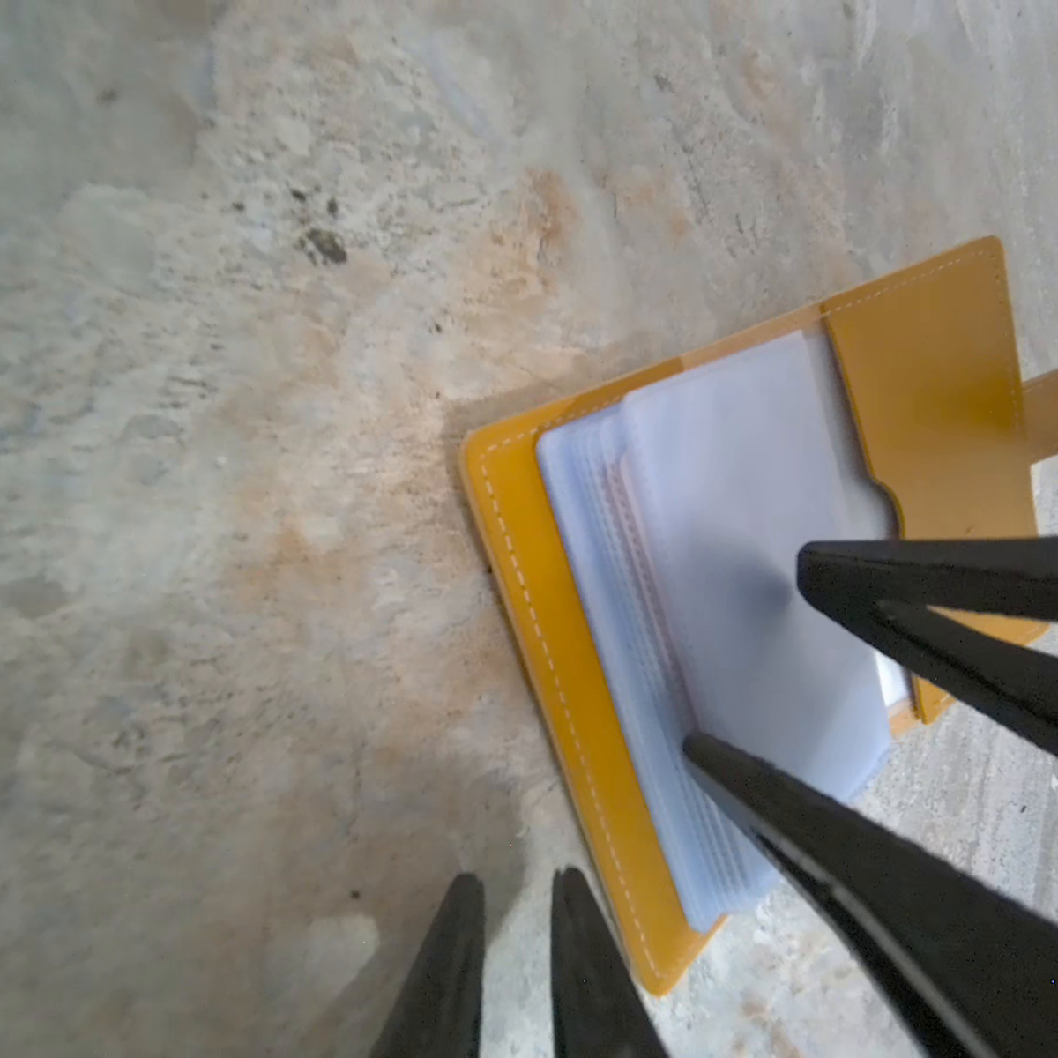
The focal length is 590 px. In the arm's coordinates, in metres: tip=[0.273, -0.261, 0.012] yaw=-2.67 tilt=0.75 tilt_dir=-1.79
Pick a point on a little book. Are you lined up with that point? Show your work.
Little book: at (550, 605)
Going straight down, the gripper lands at: (487, 887)
Error right in the image: about 0.009 m
Error up in the image: about 0.044 m
Image right, in the arm's axes = (cos(yaw), sin(yaw)) = (cos(-2.67), sin(-2.67)) = (-0.891, -0.454)
Image up, in the arm's axes = (-sin(yaw), cos(yaw)) = (0.454, -0.891)
Move = error right * image right + error up * image up = 0.009 * (-0.891, -0.454) + 0.044 * (0.454, -0.891) = (0.012, -0.043) m
New position = tip + move = (0.273, -0.261) + (0.012, -0.043) = (0.285, -0.304) m
Distance to move = sqrt(0.012^2 + (-0.043)^2) = 0.045 m
Lined up (within 0.02 m)? 0.045 >= 0.02, so no
